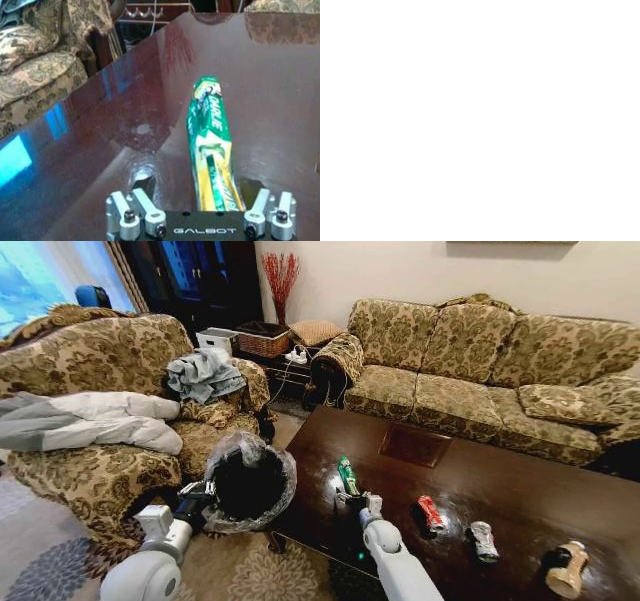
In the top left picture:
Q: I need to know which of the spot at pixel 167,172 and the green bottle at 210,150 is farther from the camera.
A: the spot at pixel 167,172
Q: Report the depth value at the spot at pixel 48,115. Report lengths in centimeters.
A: about 45.8 centimeters
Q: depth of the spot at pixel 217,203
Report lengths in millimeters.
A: about 184 millimeters
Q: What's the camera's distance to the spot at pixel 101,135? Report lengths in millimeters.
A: about 381 millimeters
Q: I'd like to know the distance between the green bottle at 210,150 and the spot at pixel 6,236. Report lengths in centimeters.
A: about 24.1 centimeters
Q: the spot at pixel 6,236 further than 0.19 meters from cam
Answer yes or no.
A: yes
